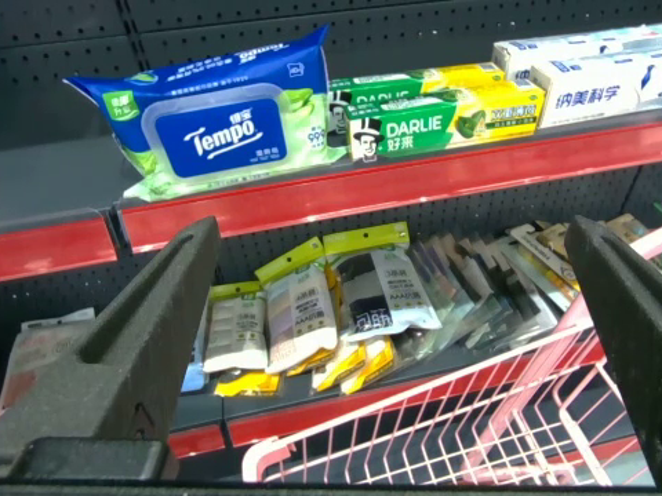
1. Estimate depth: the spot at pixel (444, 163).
44.5 centimeters
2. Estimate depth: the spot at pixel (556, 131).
46.0 centimeters
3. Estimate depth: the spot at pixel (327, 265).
82.2 centimeters
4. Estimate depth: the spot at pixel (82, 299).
80.8 centimeters
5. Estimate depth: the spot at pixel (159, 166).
38.3 centimeters
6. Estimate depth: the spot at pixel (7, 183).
44.3 centimeters
